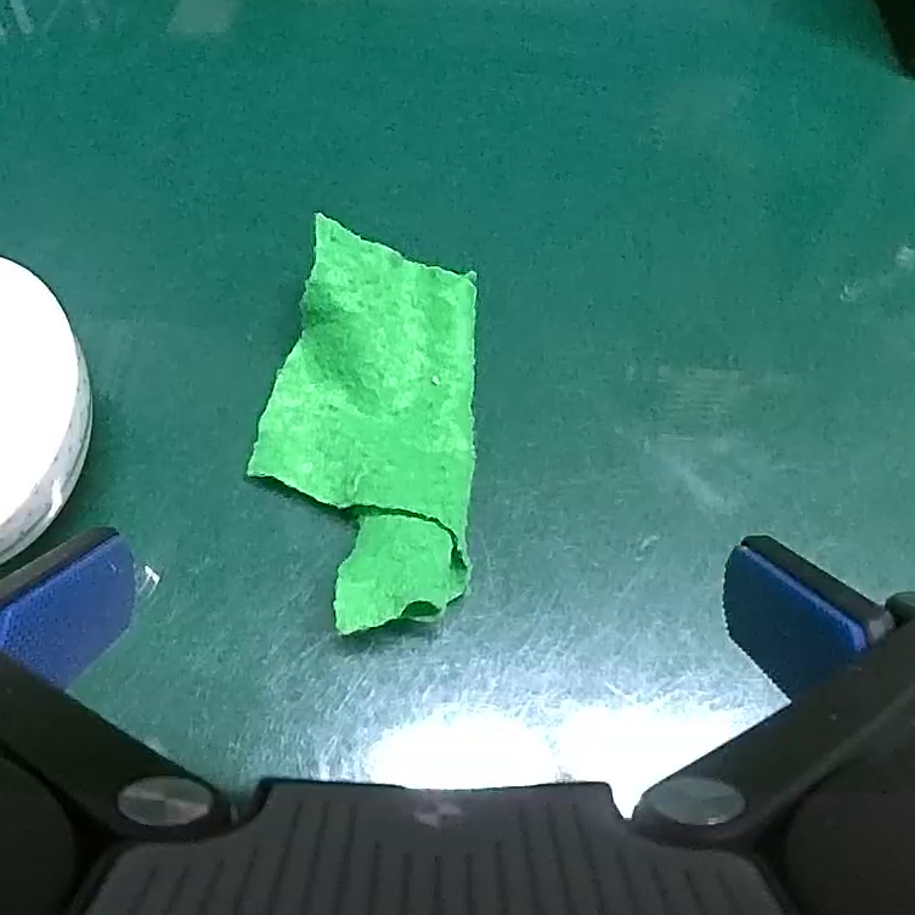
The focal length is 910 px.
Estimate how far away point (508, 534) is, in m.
0.285
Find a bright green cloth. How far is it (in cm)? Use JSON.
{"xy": [368, 413], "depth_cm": 29.4}
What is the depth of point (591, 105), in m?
0.385
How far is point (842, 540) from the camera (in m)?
0.281
